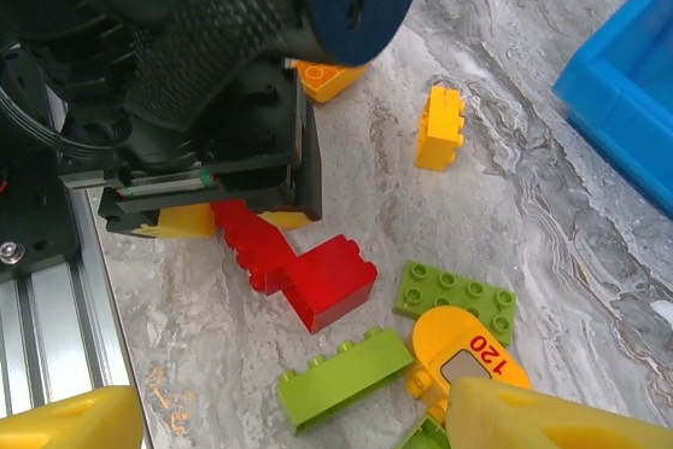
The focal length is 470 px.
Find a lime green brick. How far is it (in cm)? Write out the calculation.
Location: (427, 287)
Opposite edges: (400, 285), (514, 320)
Size in the image = sqrt((514 - 400)^2 + (320 - 285)^2) = 119 px
Real size ≈ 6.4 cm
Depth = focal length * real size / size in the image = 470 * 6.4 / 119 = 25.3 cm
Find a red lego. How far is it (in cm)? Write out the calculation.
Location: (328, 281)
Opposite edges: (292, 304), (363, 259)
Size in the image = sqrt((363 - 292)^2 + (304 - 259)^2) = 84 px
Real size ≈ 4.5 cm
Depth = focal length * real size / size in the image = 470 * 4.5 / 84 = 25.2 cm
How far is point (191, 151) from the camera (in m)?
0.169
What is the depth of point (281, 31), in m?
0.080
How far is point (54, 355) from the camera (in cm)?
24.8
